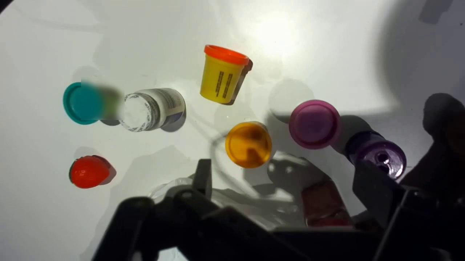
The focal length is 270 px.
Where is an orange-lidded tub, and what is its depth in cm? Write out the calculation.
Pixel: (248, 145)
Edges: (224, 145), (271, 145)
Apparent span = 271 - 224 = 47 px
Physical span ≈ 5.1 cm
Depth = focal length × physical span / apparent span = 270 × 5.1 / 47 = 29.3 cm
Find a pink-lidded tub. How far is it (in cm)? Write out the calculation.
Pixel: (314, 124)
Edges: (288, 124), (340, 124)
Apparent span = 340 - 288 = 52 px
Physical span ≈ 5.2 cm
Depth = focal length × physical span / apparent span = 270 × 5.2 / 52 = 27.0 cm
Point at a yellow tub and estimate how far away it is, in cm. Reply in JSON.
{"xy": [222, 78], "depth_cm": 29.2}
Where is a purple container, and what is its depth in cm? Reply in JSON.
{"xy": [384, 156], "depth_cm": 25.2}
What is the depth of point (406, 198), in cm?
11.3
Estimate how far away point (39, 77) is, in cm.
38.8
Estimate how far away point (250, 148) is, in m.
0.29
